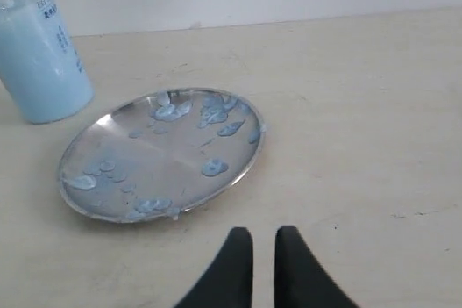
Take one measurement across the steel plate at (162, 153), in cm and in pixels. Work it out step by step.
Actual size ≈ 19.7 cm
Edge pixels: (70, 206), (251, 104)
Size in pixels = √((251 - 70)² + (206 - 104)²) = 208 px
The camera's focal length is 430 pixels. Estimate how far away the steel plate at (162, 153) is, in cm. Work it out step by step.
Distance = focal length · actual size / size in pixels = 430 · 19.7 / 208 = 40.7 cm
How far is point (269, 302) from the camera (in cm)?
9.2
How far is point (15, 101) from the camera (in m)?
0.497
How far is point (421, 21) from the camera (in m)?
0.597
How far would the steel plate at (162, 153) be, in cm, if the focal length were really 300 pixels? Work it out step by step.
Distance = focal length · actual size / size in pixels = 300 · 19.7 / 208 = 28.4 cm
